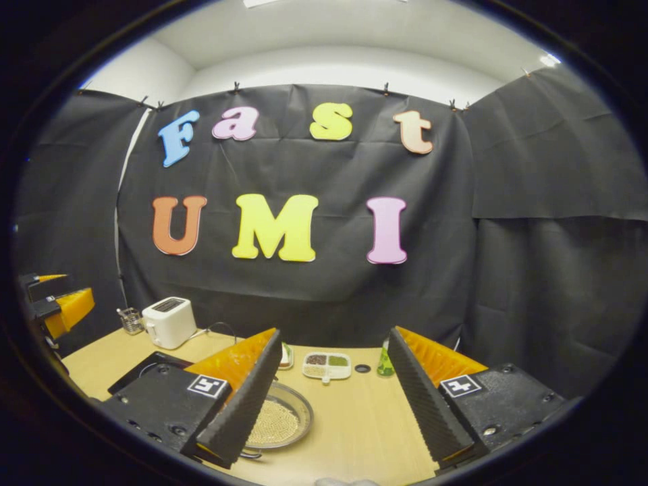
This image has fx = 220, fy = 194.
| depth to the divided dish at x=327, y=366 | 602 mm. |
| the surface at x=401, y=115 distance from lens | 822 mm. |
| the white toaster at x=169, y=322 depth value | 569 mm. |
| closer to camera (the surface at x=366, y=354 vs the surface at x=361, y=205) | The surface at x=366, y=354. |
